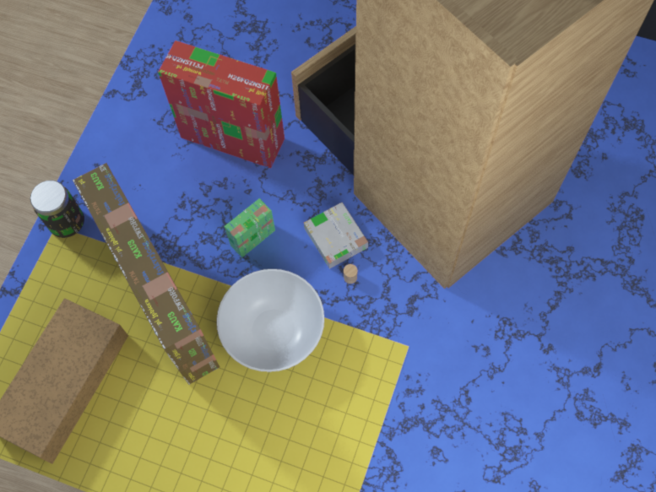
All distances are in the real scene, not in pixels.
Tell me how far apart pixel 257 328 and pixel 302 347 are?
0.082 meters

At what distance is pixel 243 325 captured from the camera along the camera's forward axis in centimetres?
139.2

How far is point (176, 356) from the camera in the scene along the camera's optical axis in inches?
48.34

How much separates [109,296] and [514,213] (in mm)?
664

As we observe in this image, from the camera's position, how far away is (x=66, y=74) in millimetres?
2482

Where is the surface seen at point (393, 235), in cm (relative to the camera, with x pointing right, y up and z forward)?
(10.9, 1.8, 145.8)

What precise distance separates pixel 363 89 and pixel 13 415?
2.300 ft

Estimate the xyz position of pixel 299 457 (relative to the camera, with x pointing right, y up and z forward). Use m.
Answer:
(-0.043, -0.321, 1.318)

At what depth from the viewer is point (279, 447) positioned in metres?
1.324

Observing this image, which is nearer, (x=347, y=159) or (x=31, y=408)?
(x=31, y=408)

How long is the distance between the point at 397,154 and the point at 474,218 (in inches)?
5.54

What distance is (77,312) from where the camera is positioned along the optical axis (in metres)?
1.352

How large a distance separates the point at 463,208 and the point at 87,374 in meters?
0.617

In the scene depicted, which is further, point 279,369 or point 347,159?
point 347,159

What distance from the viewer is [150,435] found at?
4.382ft

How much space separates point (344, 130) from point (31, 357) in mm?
599

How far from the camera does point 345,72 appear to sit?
1.497 meters

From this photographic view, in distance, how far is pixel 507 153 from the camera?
3.453 feet

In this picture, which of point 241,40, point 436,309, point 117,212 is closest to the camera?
point 117,212

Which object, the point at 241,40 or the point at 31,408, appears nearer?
the point at 31,408

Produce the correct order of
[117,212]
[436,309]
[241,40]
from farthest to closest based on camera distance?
[241,40] → [436,309] → [117,212]

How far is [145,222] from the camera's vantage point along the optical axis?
147.8cm

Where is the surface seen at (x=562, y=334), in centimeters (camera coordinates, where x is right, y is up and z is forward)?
(37.4, -14.1, 138.6)
